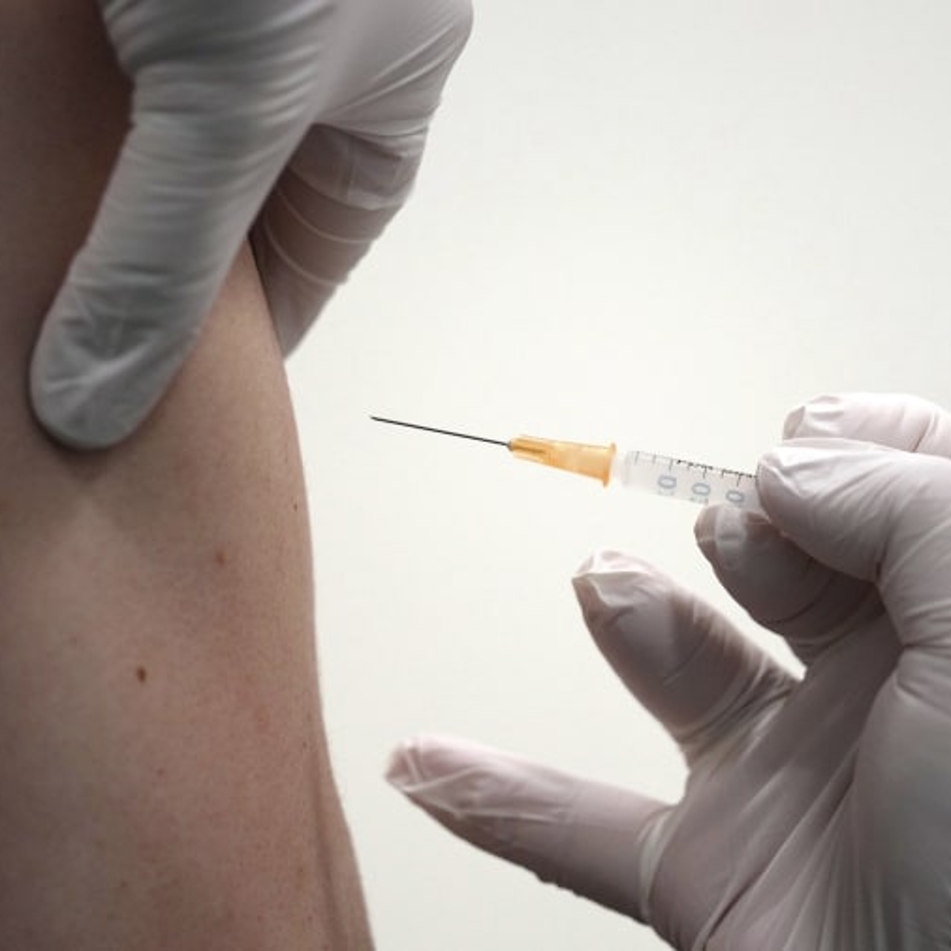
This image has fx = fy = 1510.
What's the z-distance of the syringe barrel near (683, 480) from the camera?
266 mm
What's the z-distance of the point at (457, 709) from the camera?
380 mm
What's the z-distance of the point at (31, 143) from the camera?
190 mm
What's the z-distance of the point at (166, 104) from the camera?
194 mm
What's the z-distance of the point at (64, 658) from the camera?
186 mm
